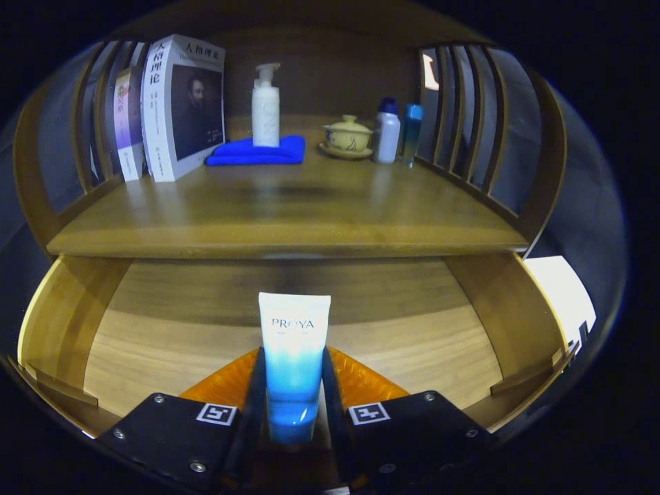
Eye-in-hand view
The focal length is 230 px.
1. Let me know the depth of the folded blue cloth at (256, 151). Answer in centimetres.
27.0cm.
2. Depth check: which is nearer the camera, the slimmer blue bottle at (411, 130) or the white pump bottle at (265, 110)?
The white pump bottle.
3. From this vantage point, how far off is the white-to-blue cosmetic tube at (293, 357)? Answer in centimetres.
11.3cm.
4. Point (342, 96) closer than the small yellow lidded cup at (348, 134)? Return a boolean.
False
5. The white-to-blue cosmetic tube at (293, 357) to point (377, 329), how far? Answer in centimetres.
12.9cm.
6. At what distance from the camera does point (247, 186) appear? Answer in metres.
0.203m.
